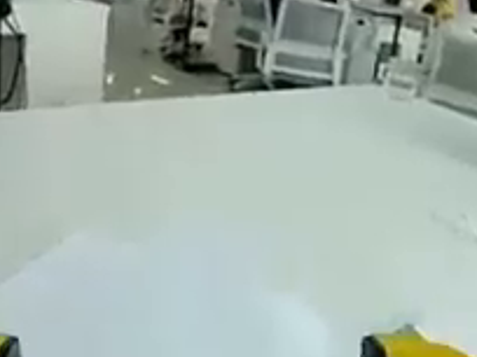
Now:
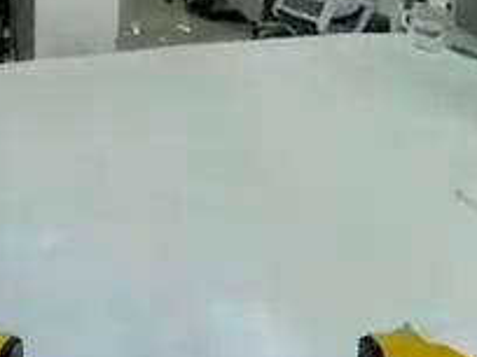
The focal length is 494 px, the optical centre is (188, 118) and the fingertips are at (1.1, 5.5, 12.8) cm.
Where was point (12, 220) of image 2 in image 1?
[66, 237]
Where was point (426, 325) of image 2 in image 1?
[424, 324]
